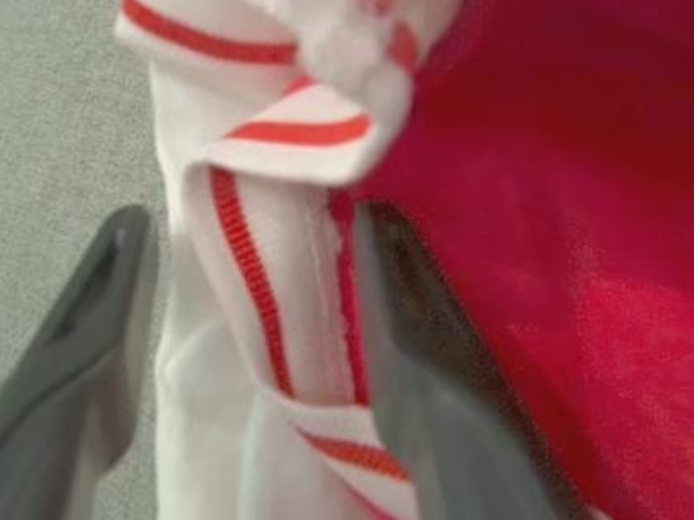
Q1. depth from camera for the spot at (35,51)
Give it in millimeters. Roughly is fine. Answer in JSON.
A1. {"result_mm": 294}

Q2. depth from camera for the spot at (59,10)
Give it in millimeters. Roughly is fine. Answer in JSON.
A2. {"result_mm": 291}

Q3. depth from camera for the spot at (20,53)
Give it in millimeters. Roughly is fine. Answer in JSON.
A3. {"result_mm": 301}

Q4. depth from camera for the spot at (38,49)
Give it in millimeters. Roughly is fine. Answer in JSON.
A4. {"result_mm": 293}

